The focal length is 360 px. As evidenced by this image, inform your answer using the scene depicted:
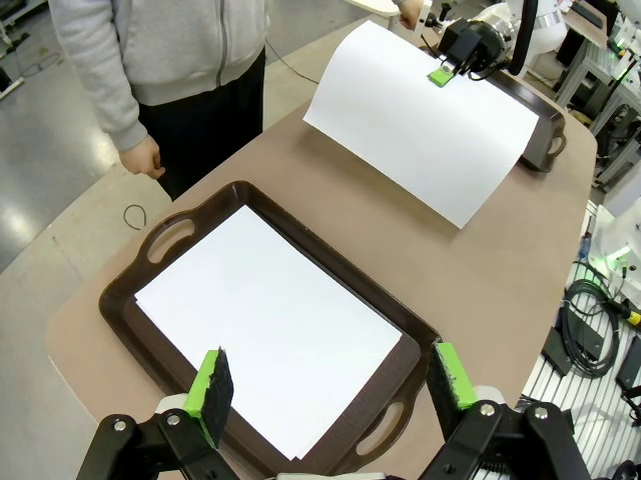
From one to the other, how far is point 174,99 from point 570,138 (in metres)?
0.934

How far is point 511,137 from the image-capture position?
428 millimetres

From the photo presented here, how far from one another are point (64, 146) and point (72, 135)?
8.4 cm

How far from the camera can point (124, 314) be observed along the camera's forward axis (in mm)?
440

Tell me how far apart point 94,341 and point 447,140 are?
559 millimetres

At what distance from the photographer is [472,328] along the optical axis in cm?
49.0

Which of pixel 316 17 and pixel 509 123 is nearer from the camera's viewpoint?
pixel 509 123

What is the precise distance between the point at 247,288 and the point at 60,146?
1870mm

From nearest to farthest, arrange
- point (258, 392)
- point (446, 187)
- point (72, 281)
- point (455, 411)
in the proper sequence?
point (455, 411), point (258, 392), point (446, 187), point (72, 281)

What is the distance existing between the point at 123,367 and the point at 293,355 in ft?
0.756

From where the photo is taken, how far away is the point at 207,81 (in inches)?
24.57

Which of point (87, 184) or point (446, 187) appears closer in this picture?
point (446, 187)

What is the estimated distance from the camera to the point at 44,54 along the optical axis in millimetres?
2036

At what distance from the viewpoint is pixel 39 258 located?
1.326 meters

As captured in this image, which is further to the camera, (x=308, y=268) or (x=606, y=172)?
(x=606, y=172)

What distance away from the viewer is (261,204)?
0.527 metres

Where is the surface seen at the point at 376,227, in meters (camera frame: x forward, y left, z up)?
(0.551, -0.088, 0.025)

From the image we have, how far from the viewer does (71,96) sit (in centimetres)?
180.9

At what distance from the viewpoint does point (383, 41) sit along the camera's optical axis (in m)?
0.464

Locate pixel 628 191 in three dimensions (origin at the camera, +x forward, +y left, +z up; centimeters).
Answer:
(152.4, -179.5, 30.4)

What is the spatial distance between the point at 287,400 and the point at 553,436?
1.249ft

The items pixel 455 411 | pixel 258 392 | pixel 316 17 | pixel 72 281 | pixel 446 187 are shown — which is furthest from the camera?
pixel 316 17

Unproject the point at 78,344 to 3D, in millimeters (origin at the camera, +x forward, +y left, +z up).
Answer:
(415, 336, -141)
